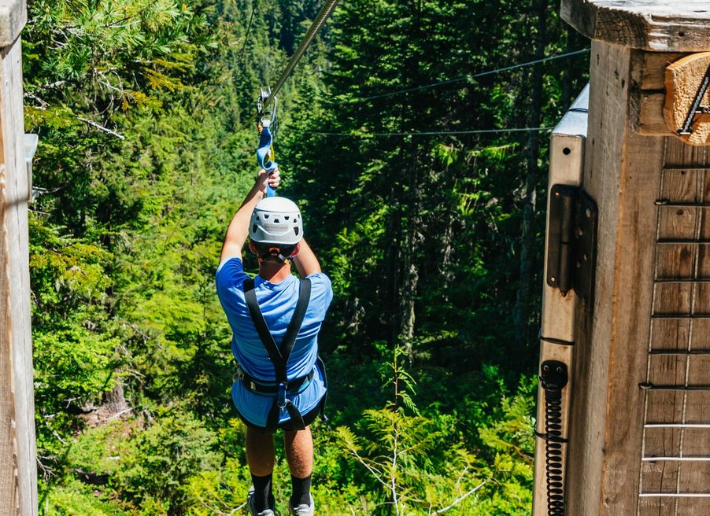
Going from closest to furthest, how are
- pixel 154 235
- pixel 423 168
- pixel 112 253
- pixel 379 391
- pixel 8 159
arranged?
pixel 8 159 → pixel 112 253 → pixel 154 235 → pixel 379 391 → pixel 423 168

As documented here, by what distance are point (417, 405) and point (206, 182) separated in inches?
456

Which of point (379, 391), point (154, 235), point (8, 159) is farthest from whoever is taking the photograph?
point (379, 391)

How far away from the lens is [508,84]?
25455mm

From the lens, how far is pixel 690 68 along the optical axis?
1.91 meters

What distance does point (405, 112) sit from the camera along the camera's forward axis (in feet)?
84.6

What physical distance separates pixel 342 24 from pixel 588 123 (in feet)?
90.1

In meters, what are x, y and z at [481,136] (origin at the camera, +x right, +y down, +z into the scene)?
(3.11, -2.99, 25.11)

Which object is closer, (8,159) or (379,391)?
(8,159)

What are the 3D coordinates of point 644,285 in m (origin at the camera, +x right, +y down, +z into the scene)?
(0.60, 0.06, 2.09)

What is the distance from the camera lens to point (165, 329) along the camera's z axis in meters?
18.2

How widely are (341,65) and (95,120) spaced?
15628 millimetres

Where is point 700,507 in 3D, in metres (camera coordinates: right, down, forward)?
(0.77, 0.55, 2.23)

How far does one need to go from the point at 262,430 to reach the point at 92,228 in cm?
1066

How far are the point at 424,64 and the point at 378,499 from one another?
1646 cm

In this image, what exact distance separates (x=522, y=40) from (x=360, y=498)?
45.3 feet

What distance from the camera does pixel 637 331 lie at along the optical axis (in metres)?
2.11

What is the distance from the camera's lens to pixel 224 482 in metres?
15.7

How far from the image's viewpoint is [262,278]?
4054 millimetres

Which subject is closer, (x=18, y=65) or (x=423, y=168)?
(x=18, y=65)

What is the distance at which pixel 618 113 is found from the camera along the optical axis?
6.74ft

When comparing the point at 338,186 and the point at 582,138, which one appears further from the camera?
the point at 338,186

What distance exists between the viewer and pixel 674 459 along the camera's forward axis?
2.14m
